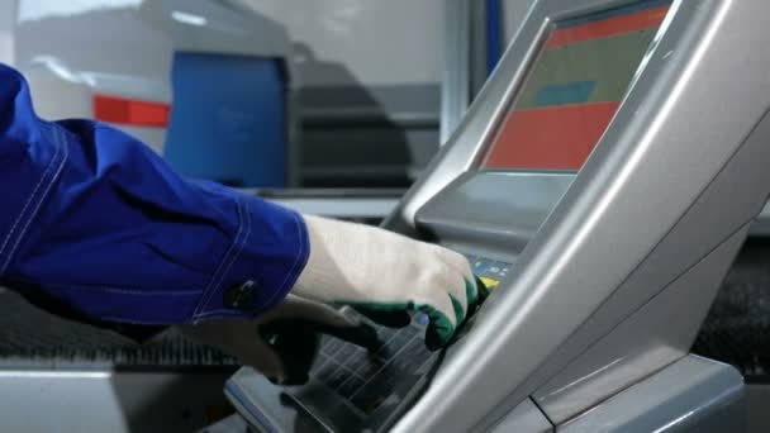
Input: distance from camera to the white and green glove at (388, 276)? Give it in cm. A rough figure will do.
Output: 126 cm
